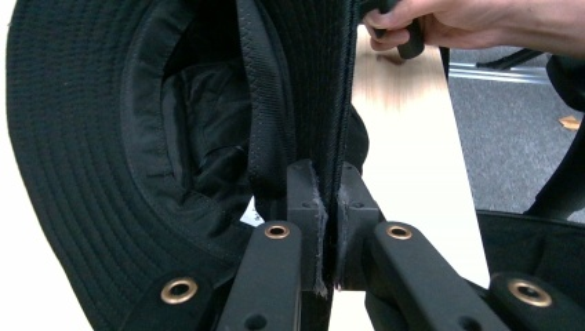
depth reading for the hat near [82, 138]	7.5 inches
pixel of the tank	Not visible
the surface at [112, 297] vs the surface at [431, 239] nearer	The surface at [112, 297]
